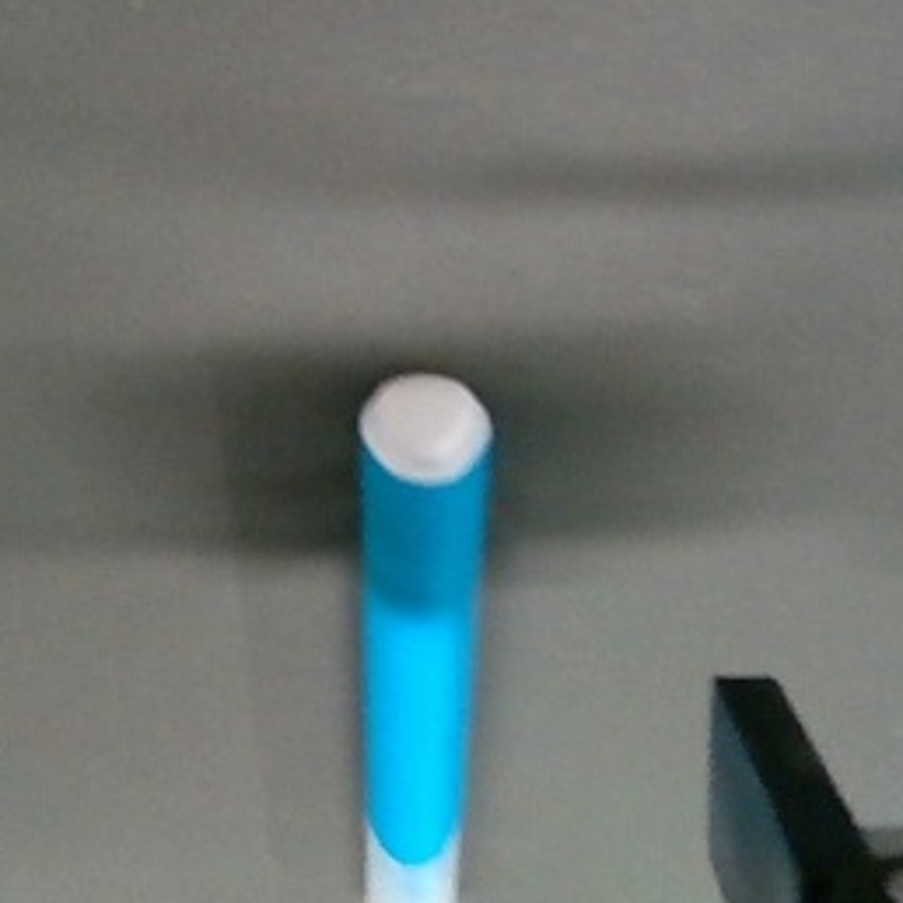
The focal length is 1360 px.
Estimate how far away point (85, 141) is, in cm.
14.2
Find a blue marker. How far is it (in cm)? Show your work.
Pixel: (425, 670)
Opposite edges: (362, 670), (477, 670)
Size in the image = 477 - 362 = 115 px
Real size: about 1.5 cm
Distance from the camera = focal length * real size / size in the image = 1360 * 1.5 / 115 = 17.7 cm
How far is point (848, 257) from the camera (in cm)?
15.5
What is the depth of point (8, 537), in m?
0.18
